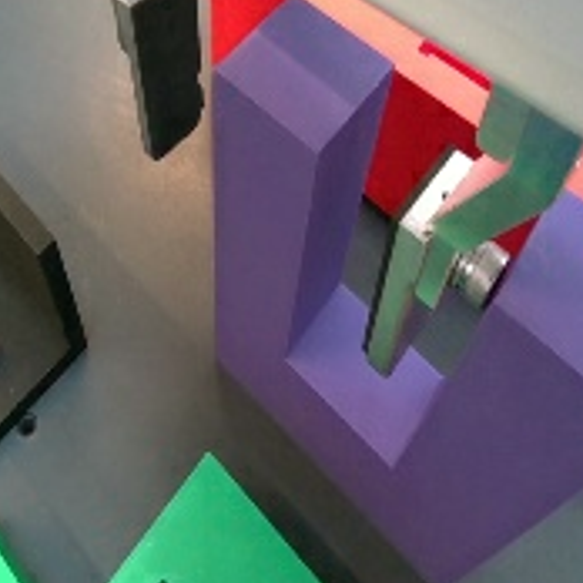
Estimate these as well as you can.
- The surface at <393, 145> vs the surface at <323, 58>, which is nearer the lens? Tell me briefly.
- The surface at <323, 58> is in front.
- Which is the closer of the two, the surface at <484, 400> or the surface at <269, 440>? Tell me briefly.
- The surface at <484, 400> is in front.
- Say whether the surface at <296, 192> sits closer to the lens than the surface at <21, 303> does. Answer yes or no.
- yes
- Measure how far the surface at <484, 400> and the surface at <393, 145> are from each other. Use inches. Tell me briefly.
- It comes to 4.7 inches.
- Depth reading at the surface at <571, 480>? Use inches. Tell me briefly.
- About 4.2 inches.
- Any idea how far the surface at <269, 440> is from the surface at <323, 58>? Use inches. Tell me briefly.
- roughly 4.1 inches
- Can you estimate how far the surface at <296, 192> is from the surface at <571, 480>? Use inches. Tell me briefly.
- 2.8 inches
